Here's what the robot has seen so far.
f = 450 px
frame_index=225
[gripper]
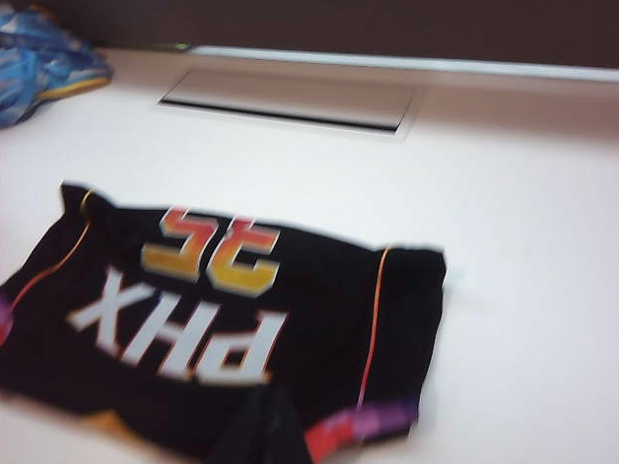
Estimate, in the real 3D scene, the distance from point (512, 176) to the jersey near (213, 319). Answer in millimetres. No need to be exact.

327 mm

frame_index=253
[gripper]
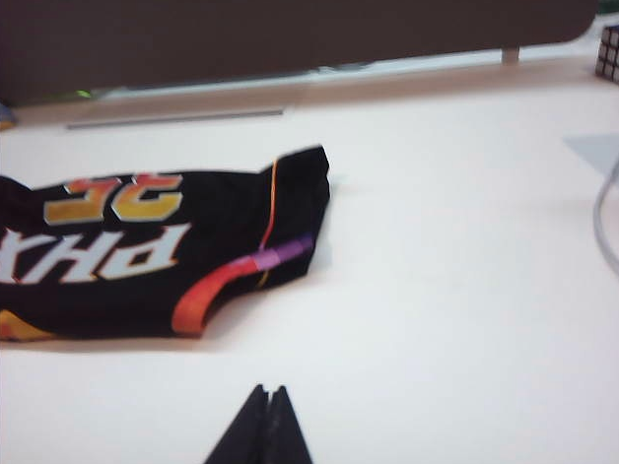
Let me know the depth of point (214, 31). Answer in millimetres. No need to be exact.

700 mm

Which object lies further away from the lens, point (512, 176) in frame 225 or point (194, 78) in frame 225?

point (194, 78) in frame 225

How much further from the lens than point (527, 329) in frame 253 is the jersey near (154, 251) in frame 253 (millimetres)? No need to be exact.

119 mm

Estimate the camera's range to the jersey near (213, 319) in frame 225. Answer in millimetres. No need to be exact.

405 mm

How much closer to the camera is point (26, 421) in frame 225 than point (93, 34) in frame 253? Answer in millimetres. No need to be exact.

359 mm

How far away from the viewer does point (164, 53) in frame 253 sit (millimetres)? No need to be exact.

743 mm

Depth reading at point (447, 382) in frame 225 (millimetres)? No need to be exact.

338 mm

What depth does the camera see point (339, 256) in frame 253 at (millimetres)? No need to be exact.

358 mm

